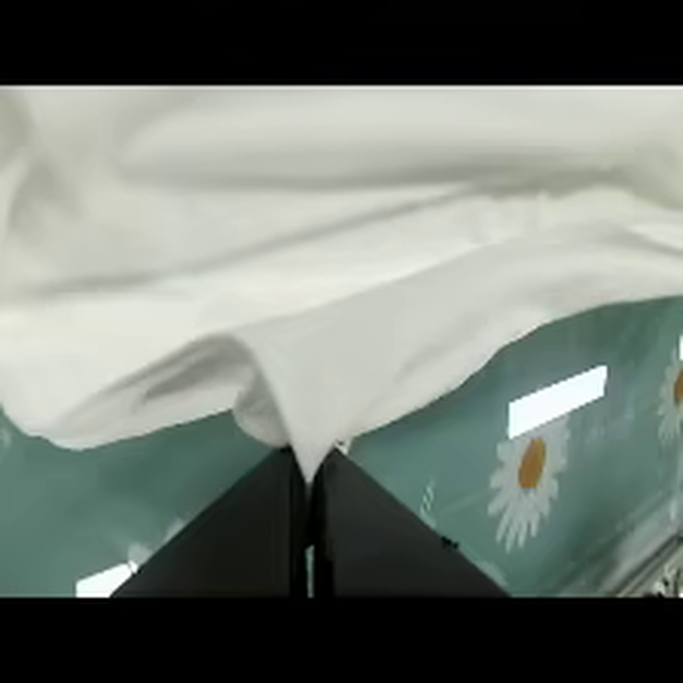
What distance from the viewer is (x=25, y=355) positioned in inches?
9.34

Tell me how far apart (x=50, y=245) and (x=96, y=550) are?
116 millimetres

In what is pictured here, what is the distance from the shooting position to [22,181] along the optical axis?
0.744ft

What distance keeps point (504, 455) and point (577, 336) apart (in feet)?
0.376

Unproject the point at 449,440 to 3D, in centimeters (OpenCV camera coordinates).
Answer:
(7.9, 5.3, 44.3)

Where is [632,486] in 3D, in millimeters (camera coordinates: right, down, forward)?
(303, 128, 704)

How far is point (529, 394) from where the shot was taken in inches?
19.94

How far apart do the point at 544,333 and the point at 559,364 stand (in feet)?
0.135

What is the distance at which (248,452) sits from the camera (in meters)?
0.321

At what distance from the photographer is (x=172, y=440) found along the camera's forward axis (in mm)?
290

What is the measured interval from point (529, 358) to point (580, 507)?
0.195 m

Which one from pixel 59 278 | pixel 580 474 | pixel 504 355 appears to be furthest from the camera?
pixel 580 474

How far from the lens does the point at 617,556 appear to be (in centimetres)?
71.0

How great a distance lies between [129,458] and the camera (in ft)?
0.912

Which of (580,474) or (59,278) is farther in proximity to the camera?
(580,474)

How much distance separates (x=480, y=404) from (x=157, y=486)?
0.779 ft

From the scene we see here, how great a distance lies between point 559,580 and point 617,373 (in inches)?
7.12

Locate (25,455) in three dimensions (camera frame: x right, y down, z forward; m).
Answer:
(-0.099, 0.035, 0.248)

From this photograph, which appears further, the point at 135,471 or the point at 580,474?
the point at 580,474

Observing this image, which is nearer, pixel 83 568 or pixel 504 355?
pixel 83 568

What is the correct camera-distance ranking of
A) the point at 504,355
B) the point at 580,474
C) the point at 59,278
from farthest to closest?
the point at 580,474, the point at 504,355, the point at 59,278

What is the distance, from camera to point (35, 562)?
26.0 cm

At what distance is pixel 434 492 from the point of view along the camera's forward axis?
44.2cm
